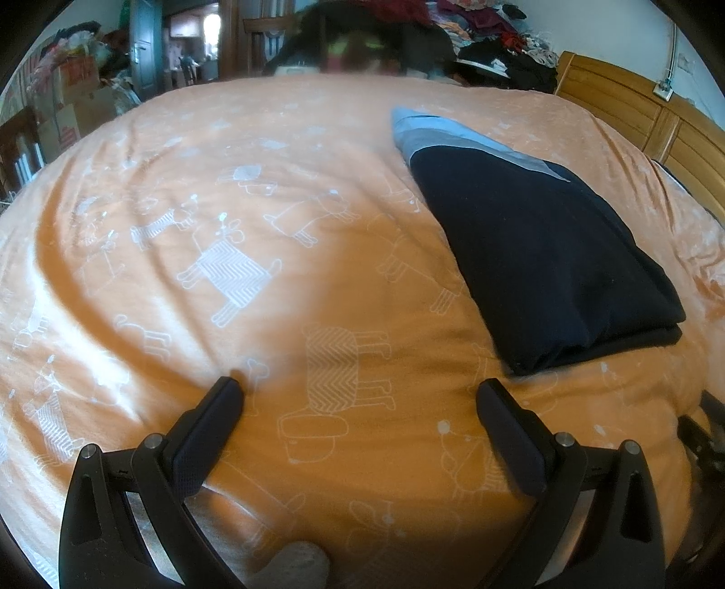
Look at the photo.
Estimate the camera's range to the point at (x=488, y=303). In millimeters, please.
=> 120 mm
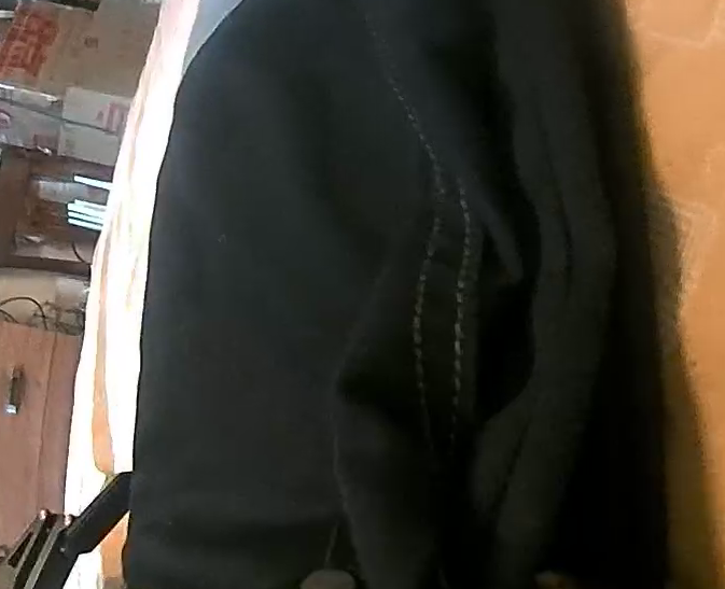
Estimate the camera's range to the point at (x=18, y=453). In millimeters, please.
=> 1383 mm
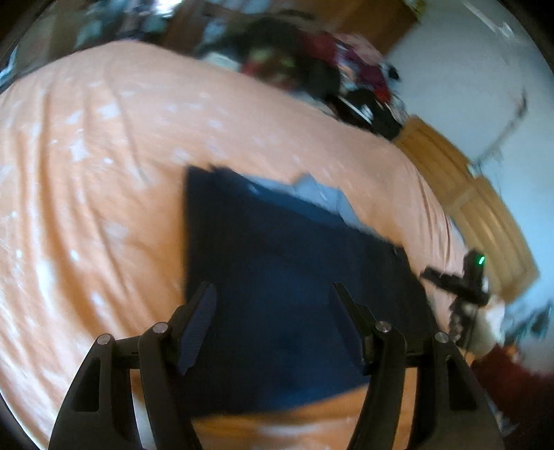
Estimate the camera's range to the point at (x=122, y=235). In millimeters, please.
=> 153 mm
